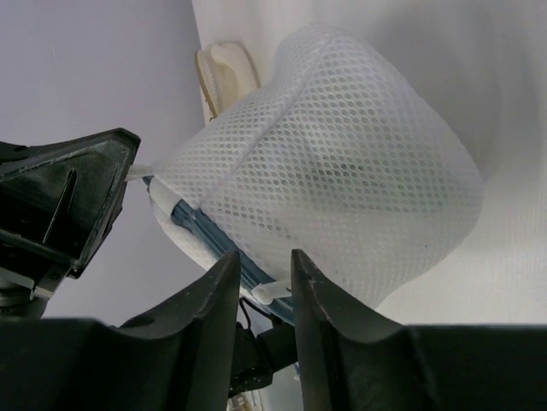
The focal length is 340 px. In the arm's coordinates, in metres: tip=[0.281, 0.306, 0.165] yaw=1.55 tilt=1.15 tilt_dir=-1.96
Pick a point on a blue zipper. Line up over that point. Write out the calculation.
Blue zipper: at (192, 218)
Going straight down, the gripper lands at: (359, 226)
Offset right in the picture ≈ -0.038 m
Offset up in the picture ≈ 0.002 m
Picture right, in the arm's axes = (cos(yaw), sin(yaw)) = (cos(1.55), sin(1.55)) = (0.021, 1.000)
Picture up, in the arm's axes = (-sin(yaw), cos(yaw)) = (-1.000, 0.021)
Move = offset right × picture right + offset up × picture up = -0.038 × (0.021, 1.000) + 0.002 × (-1.000, 0.021) = (-0.003, -0.038) m
Goal = tip + move = (0.281, 0.306) + (-0.003, -0.038) = (0.278, 0.268) m
Length of the move = √((-0.003)² + (-0.038)²) = 0.038 m
Already lined up (within 0.02 m)? 0.038 ≥ 0.02, so no
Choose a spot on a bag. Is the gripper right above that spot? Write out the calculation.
Bag: at (342, 163)
Going straight down, the gripper lands at: (359, 226)
Offset right in the picture ≈ -0.020 m
Offset up in the picture ≈ 0.027 m
Picture right, in the arm's axes = (cos(yaw), sin(yaw)) = (cos(1.55), sin(1.55)) = (0.021, 1.000)
Picture up, in the arm's axes = (-sin(yaw), cos(yaw)) = (-1.000, 0.021)
Move = offset right × picture right + offset up × picture up = -0.020 × (0.021, 1.000) + 0.027 × (-1.000, 0.021) = (-0.027, -0.019) m
Goal = tip + move = (0.281, 0.306) + (-0.027, -0.019) = (0.254, 0.287) m
Length of the move = √((-0.027)² + (-0.019)²) = 0.033 m
Lined up (within 0.02 m)? 0.033 ≥ 0.02, so no
